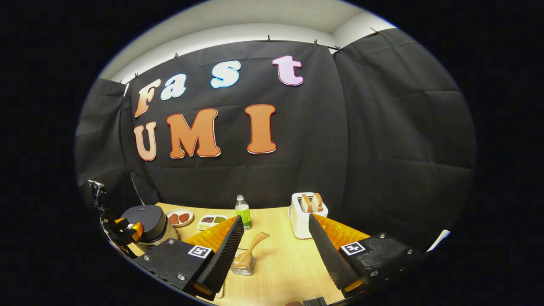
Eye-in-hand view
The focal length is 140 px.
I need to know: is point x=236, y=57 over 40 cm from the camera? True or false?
true
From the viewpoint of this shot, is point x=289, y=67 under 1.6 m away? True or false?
true
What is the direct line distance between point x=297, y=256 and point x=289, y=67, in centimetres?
109.3 cm
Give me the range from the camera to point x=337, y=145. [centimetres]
77.7 cm
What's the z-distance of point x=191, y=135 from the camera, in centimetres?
69.4 cm
